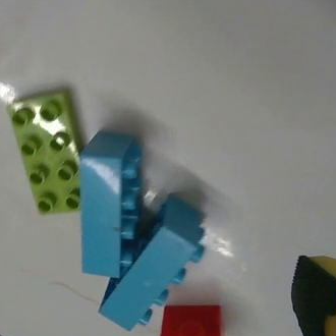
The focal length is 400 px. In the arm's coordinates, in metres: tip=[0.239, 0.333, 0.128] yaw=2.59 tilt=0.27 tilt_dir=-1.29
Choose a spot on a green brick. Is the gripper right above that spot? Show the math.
Green brick: at (48, 152)
Where the gripper would land: (161, 135)
Error right in the picture ≈ -0.056 m
Error up in the picture ≈ -0.010 m
Picture right, in the arm's axes = (cos(yaw), sin(yaw)) = (cos(2.59), sin(2.59)) = (-0.852, 0.524)
Picture up, in the arm's axes = (-sin(yaw), cos(yaw)) = (-0.524, -0.852)
Move = error right × picture right + error up × picture up = -0.056 × (-0.852, 0.524) + (-0.010) × (-0.524, -0.852) = (0.053, -0.021) m
Goal = tip + move = (0.239, 0.333) + (0.053, -0.021) = (0.292, 0.312) m
Distance to move = √(0.053² + (-0.021)²) = 0.057 m
Lined up (within 0.02 m)? 0.057 ≥ 0.02, so no
